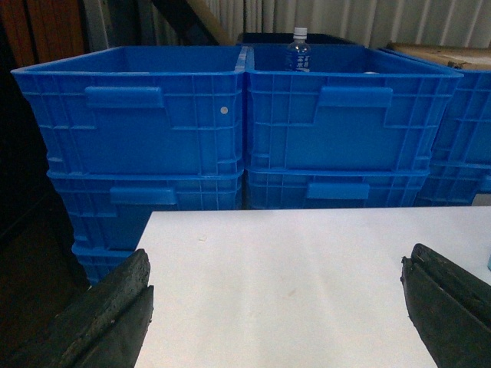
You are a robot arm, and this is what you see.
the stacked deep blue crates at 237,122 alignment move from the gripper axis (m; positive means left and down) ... (0.026, 0.076)
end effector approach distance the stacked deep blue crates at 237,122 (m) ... 0.378
